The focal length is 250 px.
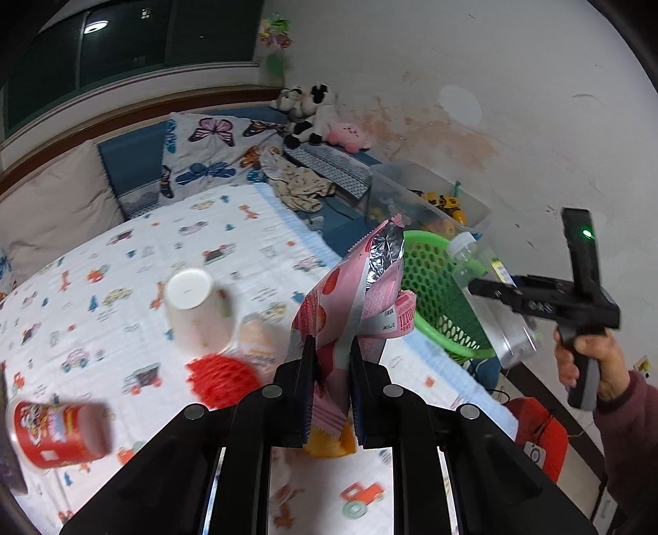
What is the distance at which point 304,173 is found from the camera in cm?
105.2

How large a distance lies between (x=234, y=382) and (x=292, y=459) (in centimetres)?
9.3

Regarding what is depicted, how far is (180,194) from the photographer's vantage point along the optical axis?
34.44 inches

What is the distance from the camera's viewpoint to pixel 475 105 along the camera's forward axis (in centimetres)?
67.2

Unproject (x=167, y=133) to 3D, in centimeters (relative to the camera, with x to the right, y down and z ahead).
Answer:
(-68.8, -62.7, 78.7)

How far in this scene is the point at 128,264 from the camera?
1.003 ft

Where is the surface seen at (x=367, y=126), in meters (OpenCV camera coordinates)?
(0.192, -0.764, 1.083)

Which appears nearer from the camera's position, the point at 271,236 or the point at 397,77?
the point at 271,236

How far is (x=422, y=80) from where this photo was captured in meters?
0.763

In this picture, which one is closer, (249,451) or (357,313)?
(249,451)

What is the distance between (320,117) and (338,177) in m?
0.360

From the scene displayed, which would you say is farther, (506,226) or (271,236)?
(506,226)

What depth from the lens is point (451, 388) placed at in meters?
0.266

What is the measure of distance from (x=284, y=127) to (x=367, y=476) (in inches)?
54.74

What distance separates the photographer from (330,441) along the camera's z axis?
194 millimetres

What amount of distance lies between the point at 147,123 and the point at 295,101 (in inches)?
30.73

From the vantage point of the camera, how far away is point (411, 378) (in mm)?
271

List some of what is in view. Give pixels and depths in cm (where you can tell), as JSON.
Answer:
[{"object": "cartoon-print bedsheet", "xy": [123, 268], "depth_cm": 29.9}, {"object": "crumpled pink foil-lined wrapper", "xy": [362, 284]}, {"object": "white paper cup", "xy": [195, 309], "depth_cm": 19.7}]
